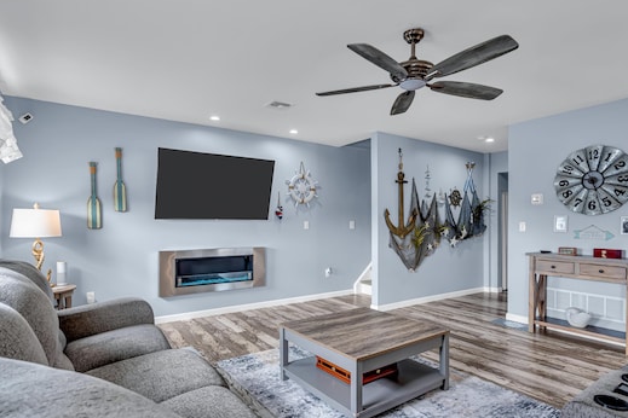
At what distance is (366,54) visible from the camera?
2.04 meters

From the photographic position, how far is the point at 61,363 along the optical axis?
65.0 inches

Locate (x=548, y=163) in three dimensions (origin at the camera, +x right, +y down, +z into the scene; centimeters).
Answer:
(267, -51, 417)

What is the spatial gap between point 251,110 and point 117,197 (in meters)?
1.77

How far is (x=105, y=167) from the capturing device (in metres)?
4.21

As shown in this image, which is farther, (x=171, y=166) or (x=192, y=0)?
(x=171, y=166)

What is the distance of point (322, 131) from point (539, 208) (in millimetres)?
2782

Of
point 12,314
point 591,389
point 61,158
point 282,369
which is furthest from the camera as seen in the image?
point 61,158

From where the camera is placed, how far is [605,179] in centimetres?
371

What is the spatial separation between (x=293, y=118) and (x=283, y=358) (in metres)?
2.72

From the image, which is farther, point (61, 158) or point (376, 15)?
point (61, 158)

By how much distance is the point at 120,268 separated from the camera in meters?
4.24

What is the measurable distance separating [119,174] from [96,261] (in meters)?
0.98

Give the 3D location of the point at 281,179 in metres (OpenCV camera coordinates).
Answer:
(-0.45, -0.41, 5.34)

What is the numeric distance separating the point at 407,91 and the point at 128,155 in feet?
10.6

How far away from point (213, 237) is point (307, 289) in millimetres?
1639

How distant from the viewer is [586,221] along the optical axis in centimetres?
386

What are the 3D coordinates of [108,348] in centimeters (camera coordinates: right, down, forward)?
(-111, 76, 205)

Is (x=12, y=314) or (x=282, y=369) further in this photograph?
(x=282, y=369)

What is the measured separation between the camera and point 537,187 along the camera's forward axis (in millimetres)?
4265

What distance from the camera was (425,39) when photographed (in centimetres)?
249

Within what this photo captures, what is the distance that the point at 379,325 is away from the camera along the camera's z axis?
2.60m

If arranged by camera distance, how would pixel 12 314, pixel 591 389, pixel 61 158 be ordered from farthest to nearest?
pixel 61 158, pixel 591 389, pixel 12 314
